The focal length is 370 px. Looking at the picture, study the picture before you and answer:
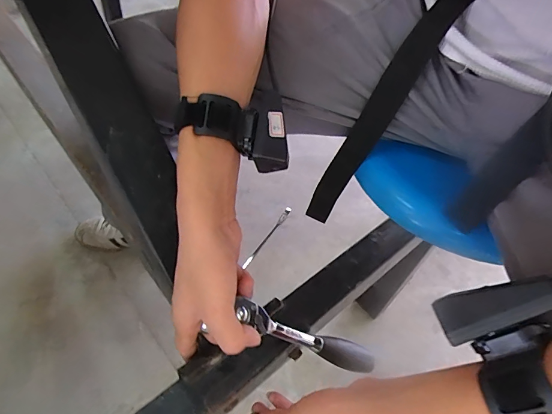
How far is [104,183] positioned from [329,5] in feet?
1.05

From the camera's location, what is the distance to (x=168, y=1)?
5.592ft

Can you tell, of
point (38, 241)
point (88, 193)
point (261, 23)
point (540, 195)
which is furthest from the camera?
point (88, 193)

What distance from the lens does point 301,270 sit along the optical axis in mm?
855

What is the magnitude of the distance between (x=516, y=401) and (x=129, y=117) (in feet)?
1.18

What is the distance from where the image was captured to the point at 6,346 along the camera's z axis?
65.1cm

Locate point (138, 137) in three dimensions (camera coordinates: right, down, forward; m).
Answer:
(-0.132, -0.067, 0.347)

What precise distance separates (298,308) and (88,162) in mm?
313

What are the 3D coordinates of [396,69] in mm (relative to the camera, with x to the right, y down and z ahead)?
(120, -138, 379)

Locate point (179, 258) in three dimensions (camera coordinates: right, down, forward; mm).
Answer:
(-80, 43, 302)

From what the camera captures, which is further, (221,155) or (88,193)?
(88,193)

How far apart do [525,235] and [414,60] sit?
19.0cm

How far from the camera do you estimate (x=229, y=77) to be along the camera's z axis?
320 mm

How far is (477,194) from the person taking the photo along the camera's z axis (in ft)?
1.14

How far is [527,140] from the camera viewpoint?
320mm

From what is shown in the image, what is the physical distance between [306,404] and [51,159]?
94.1 centimetres

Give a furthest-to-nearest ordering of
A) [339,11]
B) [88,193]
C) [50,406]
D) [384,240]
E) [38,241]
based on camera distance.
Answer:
[88,193]
[38,241]
[50,406]
[384,240]
[339,11]

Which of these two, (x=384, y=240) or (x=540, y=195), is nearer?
(x=540, y=195)

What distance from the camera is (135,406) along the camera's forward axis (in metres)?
0.62

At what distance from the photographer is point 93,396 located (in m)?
0.62

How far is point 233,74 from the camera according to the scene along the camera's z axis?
1.055ft

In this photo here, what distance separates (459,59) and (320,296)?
10.50 inches

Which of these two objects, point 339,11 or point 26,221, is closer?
point 339,11
